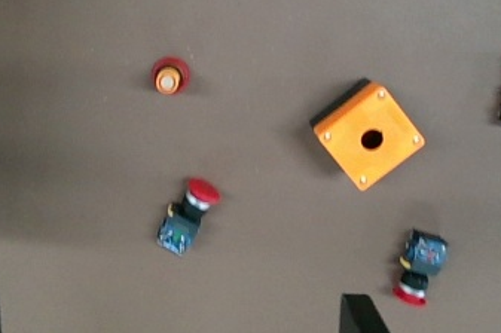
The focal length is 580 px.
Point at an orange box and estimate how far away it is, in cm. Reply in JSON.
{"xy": [364, 128], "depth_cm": 54.6}
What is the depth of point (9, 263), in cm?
64.5
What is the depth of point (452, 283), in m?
0.653
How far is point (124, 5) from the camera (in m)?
0.583
